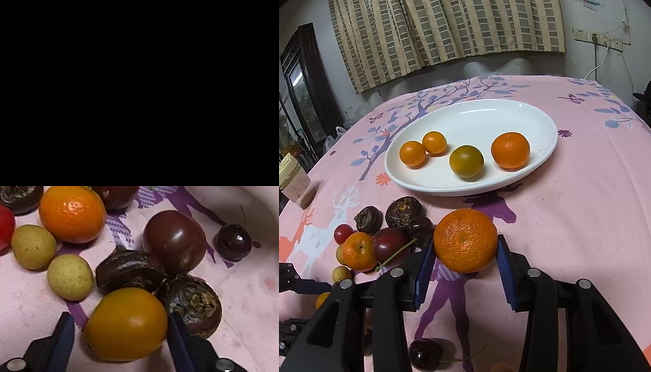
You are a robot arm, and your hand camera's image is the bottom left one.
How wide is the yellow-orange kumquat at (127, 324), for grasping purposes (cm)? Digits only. 4.0
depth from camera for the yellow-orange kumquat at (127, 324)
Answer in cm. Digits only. 10.6
